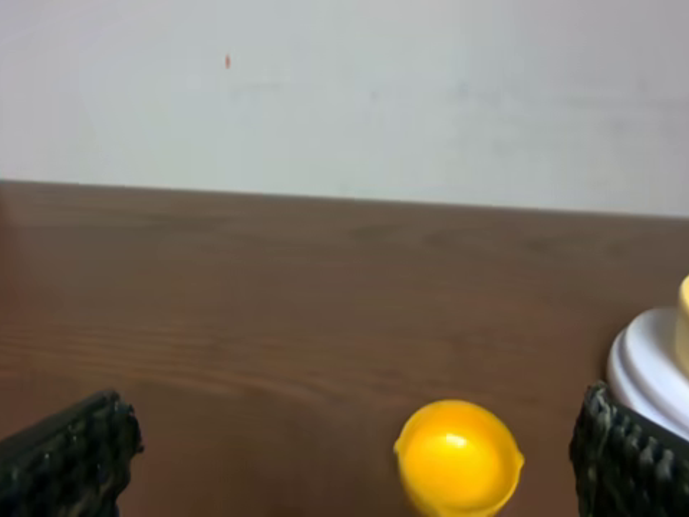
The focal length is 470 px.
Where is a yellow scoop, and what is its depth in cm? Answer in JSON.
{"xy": [461, 460], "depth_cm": 26.9}
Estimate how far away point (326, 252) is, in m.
0.494
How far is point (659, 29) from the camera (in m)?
0.500
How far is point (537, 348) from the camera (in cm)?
37.1
